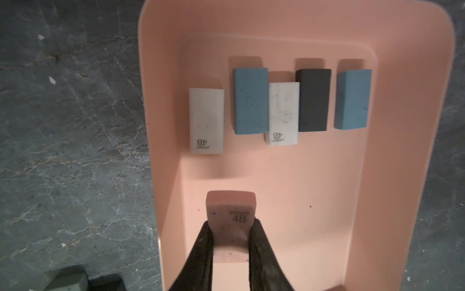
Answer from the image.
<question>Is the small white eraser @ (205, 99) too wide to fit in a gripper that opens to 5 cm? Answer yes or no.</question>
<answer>no</answer>
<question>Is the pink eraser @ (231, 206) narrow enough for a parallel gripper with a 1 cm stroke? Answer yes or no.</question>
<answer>no</answer>
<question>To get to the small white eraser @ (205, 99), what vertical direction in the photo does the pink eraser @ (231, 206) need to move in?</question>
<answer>up</answer>
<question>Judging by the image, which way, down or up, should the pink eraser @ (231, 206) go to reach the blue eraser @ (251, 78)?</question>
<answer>up</answer>
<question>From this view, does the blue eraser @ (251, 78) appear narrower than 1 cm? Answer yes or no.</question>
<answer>no</answer>
